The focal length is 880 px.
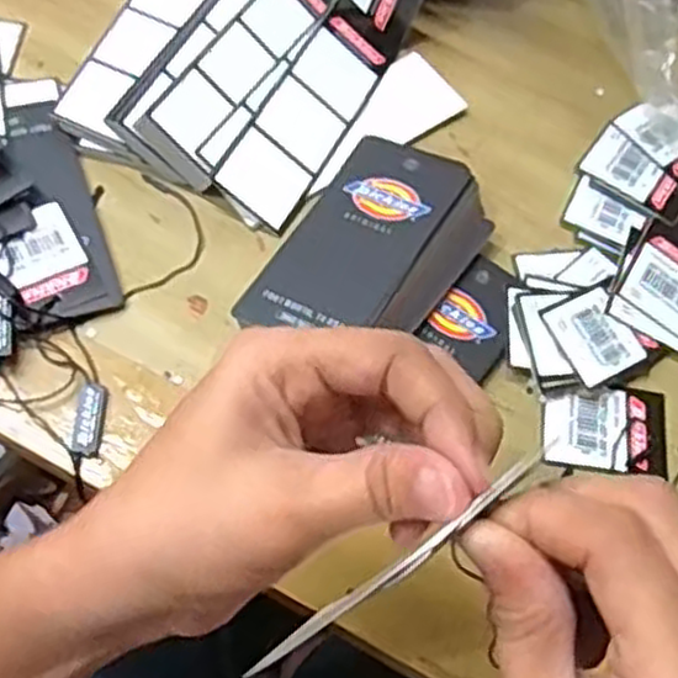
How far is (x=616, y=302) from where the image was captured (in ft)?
1.213

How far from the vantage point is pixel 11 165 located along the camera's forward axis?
1.191ft

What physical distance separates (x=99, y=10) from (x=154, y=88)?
0.286ft

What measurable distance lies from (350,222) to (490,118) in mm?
104

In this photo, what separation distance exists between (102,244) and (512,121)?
0.650 feet

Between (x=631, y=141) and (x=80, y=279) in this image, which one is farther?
(x=631, y=141)

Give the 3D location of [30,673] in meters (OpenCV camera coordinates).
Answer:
(-0.082, 0.089, 0.229)

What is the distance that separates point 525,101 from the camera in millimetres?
429

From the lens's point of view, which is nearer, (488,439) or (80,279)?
(488,439)

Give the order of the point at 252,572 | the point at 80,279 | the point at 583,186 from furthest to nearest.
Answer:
the point at 583,186 > the point at 80,279 > the point at 252,572

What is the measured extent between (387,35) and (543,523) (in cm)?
30.6

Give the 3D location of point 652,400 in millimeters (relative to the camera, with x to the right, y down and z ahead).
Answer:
(127, 25, 361)

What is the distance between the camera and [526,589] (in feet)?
0.622

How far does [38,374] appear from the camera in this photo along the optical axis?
33.7 cm

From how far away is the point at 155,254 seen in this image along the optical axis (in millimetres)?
366

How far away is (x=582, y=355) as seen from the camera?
353 millimetres

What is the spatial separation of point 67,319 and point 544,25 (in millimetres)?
278

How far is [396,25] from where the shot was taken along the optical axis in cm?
42.8

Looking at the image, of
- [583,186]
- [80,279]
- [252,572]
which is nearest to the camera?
[252,572]

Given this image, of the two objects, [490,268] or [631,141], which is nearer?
[490,268]

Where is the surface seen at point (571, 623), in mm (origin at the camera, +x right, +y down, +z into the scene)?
(50, 62, 192)

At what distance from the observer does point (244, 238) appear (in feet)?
1.238

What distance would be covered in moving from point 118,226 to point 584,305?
0.195 meters
